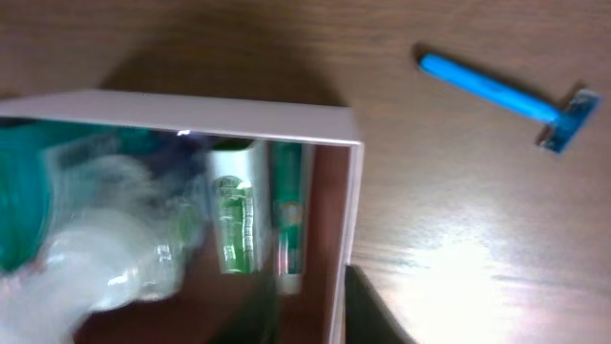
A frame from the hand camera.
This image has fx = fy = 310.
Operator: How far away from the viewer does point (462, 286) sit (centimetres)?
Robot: Somewhere near 26.2 cm.
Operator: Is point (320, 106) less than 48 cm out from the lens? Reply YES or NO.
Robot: YES
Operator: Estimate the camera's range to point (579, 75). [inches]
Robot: The depth is 7.8 in.
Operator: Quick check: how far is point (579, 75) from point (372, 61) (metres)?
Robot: About 0.133 m, straight-line.
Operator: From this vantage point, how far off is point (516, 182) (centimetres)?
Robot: Approximately 22.6 cm.
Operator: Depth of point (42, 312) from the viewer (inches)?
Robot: 4.0 in.
